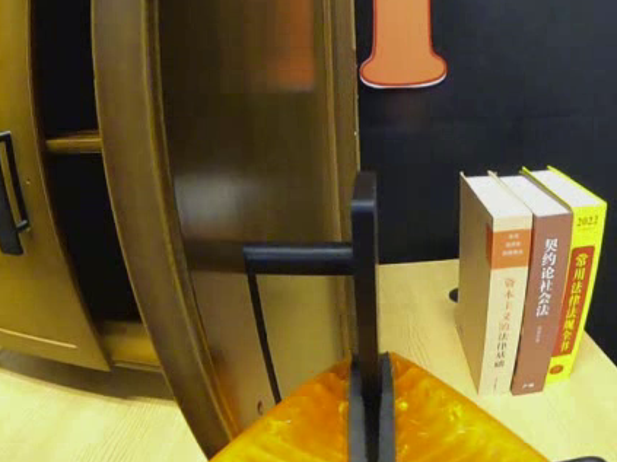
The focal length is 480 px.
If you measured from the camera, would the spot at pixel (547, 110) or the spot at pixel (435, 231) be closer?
spot at pixel (547, 110)

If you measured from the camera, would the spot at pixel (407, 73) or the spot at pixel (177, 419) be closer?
spot at pixel (177, 419)

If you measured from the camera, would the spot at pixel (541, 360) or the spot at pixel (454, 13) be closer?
spot at pixel (541, 360)

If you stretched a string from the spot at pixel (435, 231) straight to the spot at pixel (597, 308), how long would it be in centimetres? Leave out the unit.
53.5

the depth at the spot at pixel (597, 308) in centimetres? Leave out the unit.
105.1

